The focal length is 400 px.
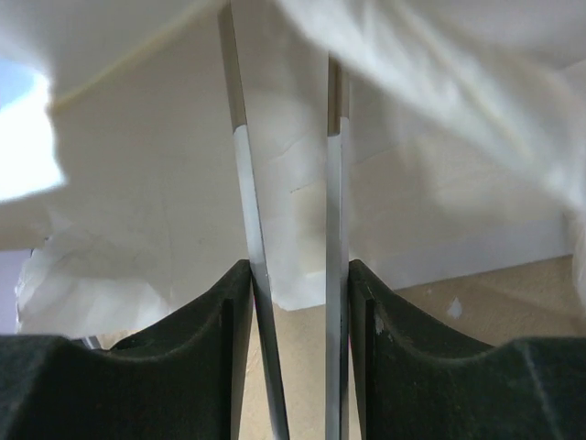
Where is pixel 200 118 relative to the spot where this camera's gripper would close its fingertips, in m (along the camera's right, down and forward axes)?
(-0.045, -0.064, 0.032)

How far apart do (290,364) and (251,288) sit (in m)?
0.082

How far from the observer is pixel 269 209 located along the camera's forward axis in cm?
17.8

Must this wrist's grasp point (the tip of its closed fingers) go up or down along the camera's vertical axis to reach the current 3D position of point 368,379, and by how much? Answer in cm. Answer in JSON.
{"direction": "down", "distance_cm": 2.2}

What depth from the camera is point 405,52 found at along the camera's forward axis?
0.139 metres

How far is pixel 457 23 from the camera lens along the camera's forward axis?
13.2 cm

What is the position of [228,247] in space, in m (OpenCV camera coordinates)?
(-0.029, 0.013, 0.178)

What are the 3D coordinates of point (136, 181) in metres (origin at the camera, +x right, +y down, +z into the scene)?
(-0.071, -0.017, 0.182)

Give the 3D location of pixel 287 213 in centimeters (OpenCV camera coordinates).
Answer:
(-0.2, -0.3, 17.7)

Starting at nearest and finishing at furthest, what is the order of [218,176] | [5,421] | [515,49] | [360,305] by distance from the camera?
[5,421], [360,305], [515,49], [218,176]

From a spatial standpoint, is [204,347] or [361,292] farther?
[361,292]

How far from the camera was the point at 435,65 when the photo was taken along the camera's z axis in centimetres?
13.7

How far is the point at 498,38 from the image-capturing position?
0.431 feet

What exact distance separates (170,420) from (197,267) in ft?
0.401

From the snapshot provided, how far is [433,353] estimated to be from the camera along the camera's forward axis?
0.065 m

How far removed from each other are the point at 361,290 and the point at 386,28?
0.093m

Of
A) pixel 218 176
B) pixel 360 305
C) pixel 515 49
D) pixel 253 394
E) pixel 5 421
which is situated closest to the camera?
pixel 5 421

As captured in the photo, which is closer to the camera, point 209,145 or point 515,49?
point 515,49

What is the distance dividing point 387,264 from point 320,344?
5.2cm

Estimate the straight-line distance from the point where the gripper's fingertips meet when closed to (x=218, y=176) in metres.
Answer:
0.060

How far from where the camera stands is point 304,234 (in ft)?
0.579

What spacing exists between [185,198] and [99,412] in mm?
142

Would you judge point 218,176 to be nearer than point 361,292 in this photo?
No

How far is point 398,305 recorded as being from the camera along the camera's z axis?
0.316 ft

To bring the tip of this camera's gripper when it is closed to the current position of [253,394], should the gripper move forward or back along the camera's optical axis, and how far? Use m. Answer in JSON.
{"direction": "forward", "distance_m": 0.064}

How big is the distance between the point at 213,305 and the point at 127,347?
29mm

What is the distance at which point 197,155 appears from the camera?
0.181 metres
